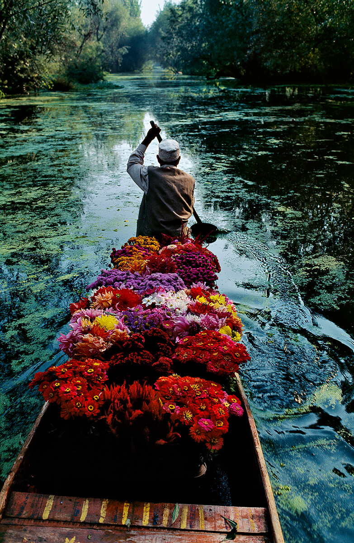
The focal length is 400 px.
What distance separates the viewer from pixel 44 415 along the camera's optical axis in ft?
6.97

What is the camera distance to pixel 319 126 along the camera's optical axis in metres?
13.5

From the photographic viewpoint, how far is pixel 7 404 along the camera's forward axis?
114 inches

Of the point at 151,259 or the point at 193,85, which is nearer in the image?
the point at 151,259

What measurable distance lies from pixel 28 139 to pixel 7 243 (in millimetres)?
8143

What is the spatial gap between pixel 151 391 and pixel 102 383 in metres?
0.29

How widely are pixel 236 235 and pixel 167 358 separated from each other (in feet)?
12.3

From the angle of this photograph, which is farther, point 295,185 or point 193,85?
point 193,85

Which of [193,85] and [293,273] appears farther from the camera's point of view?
[193,85]

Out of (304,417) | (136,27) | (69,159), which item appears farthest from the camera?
(136,27)

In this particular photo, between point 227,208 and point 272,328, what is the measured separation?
139 inches

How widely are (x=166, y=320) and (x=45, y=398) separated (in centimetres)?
94

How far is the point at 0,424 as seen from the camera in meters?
2.73

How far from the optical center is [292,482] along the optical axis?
7.66ft

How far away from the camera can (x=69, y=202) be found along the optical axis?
279 inches

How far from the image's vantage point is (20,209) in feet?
22.0

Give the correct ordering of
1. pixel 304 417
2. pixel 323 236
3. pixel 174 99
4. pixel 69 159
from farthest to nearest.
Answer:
pixel 174 99 → pixel 69 159 → pixel 323 236 → pixel 304 417

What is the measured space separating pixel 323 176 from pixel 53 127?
33.7 ft

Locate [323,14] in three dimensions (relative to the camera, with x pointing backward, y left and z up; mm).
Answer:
(-21891, -8030, 14021)

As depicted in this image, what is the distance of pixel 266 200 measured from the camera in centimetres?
718

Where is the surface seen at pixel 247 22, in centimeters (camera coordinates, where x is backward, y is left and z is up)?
(-2928, -519, 1819)

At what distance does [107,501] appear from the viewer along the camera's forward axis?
1.73m

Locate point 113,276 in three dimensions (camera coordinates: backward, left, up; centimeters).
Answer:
(-333, 53, -4)
